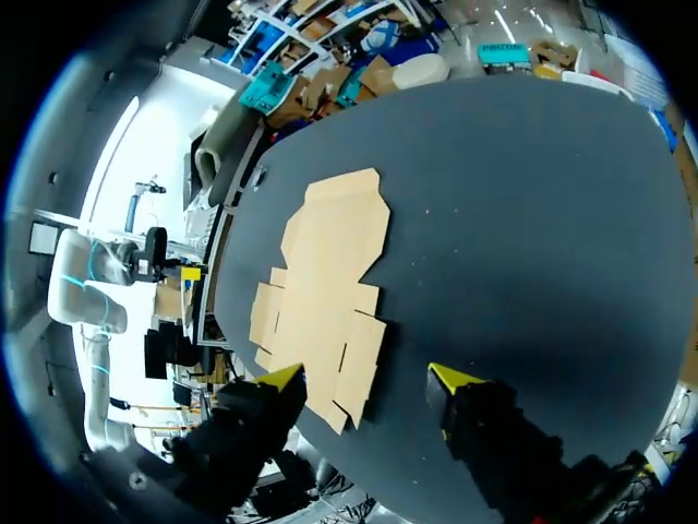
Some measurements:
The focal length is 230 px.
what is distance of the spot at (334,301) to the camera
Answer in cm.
~34.4 centimeters.
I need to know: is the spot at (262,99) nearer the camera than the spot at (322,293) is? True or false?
False.
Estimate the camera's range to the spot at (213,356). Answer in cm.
~186.8 centimeters.
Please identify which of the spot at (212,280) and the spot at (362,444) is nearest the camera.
The spot at (362,444).
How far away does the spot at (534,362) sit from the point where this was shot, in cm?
~16.4 centimeters.
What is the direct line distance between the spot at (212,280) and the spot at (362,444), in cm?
~149.0 centimeters.
